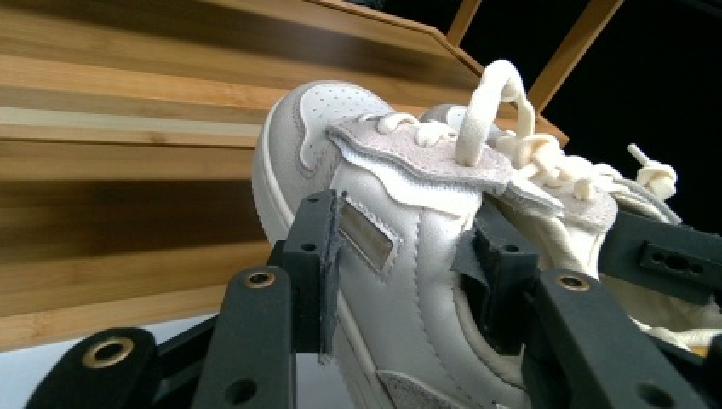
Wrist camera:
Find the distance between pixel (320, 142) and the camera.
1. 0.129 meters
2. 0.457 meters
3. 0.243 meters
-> 1.
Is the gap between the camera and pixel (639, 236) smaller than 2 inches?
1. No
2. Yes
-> 1.
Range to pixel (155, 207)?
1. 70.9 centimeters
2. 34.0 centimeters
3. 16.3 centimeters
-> 2.
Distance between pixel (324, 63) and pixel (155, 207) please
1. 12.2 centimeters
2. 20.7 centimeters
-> 2.
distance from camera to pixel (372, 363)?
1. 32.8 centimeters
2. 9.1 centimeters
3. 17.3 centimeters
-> 2.
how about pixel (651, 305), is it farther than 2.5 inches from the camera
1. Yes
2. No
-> 1.
